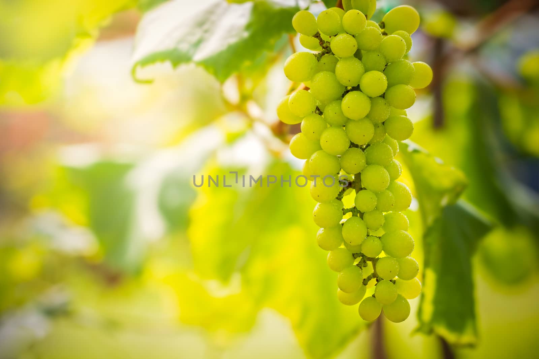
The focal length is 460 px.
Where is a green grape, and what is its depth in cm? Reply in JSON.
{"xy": [300, 67], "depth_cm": 19.4}
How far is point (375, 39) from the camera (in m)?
0.191
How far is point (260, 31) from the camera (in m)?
0.248
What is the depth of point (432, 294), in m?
0.280
